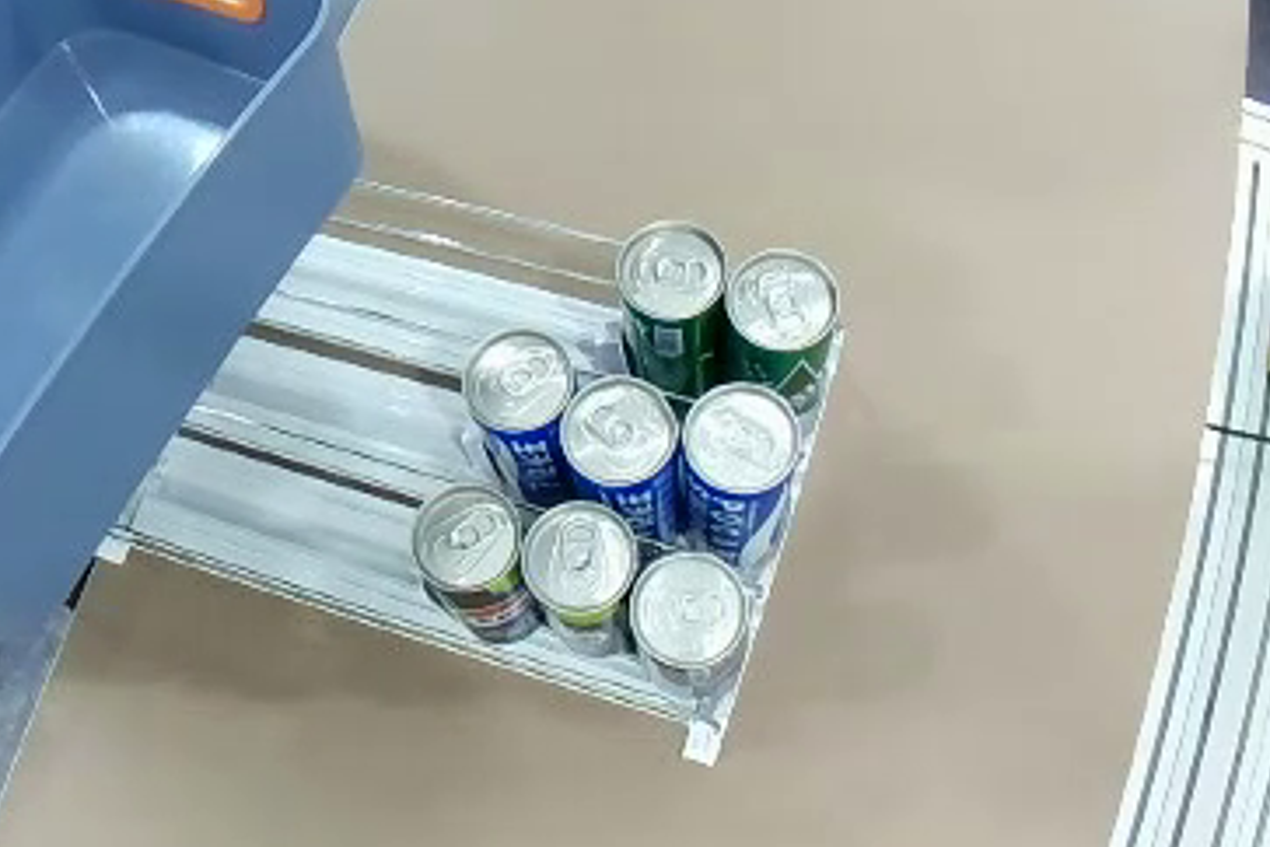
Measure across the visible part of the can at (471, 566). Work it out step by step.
True span ≈ 4.4 cm
Edge pixels: (422, 576), (518, 558)
Span in pixels = √((518 - 422)² + (576 - 558)²) = 98 px
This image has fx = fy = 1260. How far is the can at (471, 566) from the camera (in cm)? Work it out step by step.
Depth = focal length × true span / span in pixels = 1260 × 4.4 / 98 = 56.6 cm
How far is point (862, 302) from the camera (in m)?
0.698
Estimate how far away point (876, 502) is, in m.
0.667
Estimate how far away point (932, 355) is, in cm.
68.3
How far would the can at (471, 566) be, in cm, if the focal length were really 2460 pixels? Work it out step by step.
Depth = focal length × true span / span in pixels = 2460 × 4.4 / 98 = 110.4 cm
